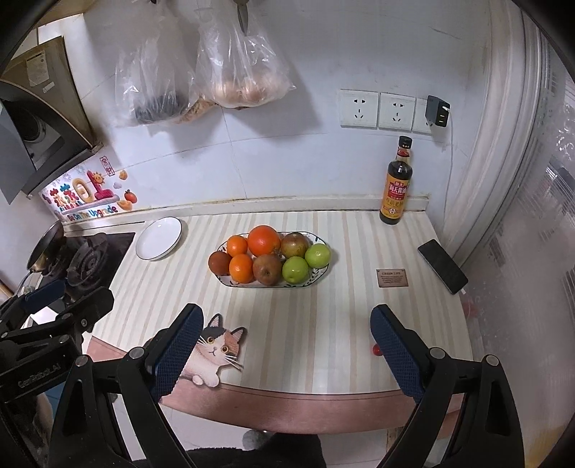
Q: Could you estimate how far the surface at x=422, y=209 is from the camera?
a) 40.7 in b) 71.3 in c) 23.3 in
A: c
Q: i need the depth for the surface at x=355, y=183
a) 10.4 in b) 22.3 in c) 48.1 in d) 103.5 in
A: b
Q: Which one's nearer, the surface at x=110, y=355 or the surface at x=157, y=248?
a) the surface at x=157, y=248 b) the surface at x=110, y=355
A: b
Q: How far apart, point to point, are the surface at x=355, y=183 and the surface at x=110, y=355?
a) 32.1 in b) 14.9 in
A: a
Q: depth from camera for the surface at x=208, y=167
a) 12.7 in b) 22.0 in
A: b
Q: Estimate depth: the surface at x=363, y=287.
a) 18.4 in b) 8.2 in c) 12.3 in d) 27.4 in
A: a
